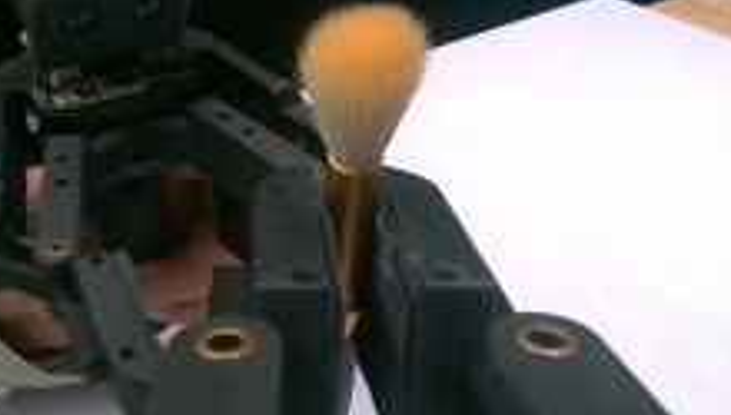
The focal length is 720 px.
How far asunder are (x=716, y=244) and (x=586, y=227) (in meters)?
0.056

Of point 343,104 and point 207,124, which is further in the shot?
point 207,124

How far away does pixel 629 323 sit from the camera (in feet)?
1.037

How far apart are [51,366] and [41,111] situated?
137 millimetres

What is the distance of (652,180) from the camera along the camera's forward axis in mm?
399

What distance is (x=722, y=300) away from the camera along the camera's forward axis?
32.1cm

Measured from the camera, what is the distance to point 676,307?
32.0 centimetres

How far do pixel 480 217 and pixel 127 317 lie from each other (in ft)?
0.897

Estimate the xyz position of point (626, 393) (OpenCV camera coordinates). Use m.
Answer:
(0.022, 0.016, 0.066)

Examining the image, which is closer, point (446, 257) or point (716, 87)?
point (446, 257)

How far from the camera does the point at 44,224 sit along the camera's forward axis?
0.159m

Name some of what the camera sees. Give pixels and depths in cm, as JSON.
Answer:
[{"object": "makeup brush", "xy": [363, 81], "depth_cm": 8.4}]

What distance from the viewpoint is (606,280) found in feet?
1.113

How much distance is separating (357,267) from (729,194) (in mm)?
336

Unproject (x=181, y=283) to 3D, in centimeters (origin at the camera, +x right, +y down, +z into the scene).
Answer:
(-6.3, 2.6, 24.2)

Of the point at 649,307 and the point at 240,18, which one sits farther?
the point at 240,18

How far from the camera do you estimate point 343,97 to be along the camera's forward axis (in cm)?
8.5

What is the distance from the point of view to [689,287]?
0.329 metres
